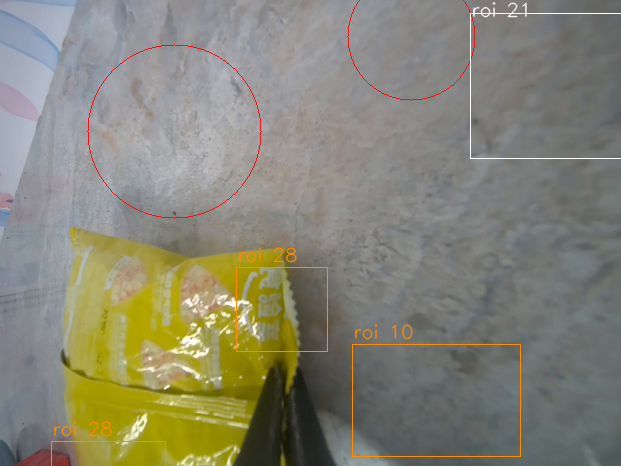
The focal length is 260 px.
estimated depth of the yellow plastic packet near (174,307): 9 centimetres
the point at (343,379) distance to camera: 9 centimetres
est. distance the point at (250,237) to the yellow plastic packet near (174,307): 4 centimetres
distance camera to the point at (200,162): 12 centimetres
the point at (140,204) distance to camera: 14 centimetres
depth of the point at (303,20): 9 centimetres
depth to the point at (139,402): 10 centimetres
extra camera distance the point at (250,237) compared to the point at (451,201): 3 centimetres
